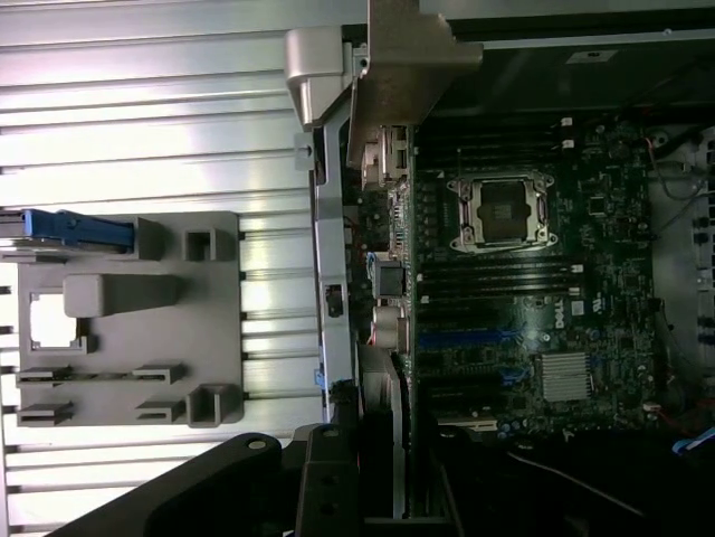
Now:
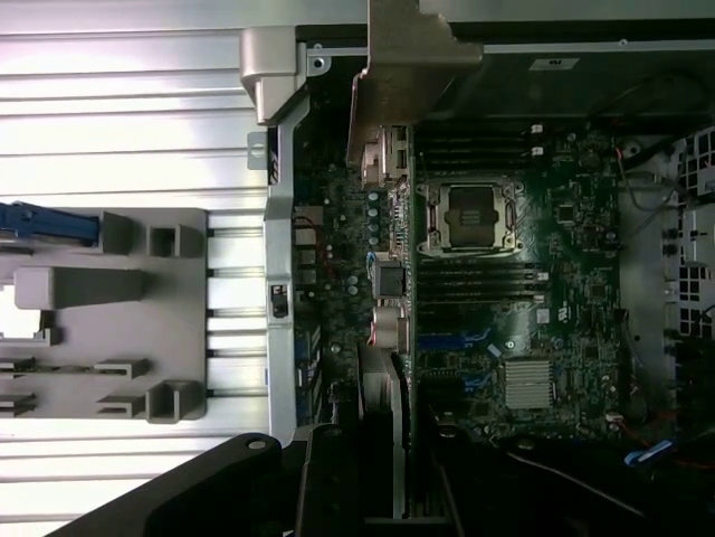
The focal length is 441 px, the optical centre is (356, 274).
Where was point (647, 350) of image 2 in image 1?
[681, 339]
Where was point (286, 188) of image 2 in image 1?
[334, 188]
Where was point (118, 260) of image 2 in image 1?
[150, 265]
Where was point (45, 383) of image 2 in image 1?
[83, 390]
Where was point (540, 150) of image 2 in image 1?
[570, 143]
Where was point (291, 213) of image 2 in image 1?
[341, 212]
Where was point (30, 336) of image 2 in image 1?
[67, 344]
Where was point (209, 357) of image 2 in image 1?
[244, 360]
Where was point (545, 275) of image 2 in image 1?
[580, 267]
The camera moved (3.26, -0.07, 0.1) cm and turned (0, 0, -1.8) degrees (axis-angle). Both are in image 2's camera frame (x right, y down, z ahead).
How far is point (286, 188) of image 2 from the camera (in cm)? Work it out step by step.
Same point in image 1: (334, 188)
Lens distortion: small
Without the rotation = (334, 188) rotated by (0, 0, 1.8) degrees = (337, 187)
Shift in x = 337 - 286 = 51 px
Pixels from centre = 337 - 356 = -19 px
Depth = (focal length * move right - pixels from centre * move ahead) / shift = (441 * 3.26 - (-19) * 0.1) / 51 = (1437.66 - (-1.9)) / 51 = 1439.56 / 51 = 28.2 cm
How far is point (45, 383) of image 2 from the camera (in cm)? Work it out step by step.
Same point in image 1: (83, 390)
Lens distortion: small
Without the rotation = (83, 390) rotated by (0, 0, 1.8) degrees = (79, 381)
Shift in x = 79 - 45 = 34 px
Pixels from centre = 79 - 356 = -277 px
Depth = (focal length * move right - pixels from centre * move ahead) / shift = (441 * 3.26 - (-277) * 0.1) / 34 = (1437.66 - (-27.7)) / 34 = 1465.36 / 34 = 43.1 cm
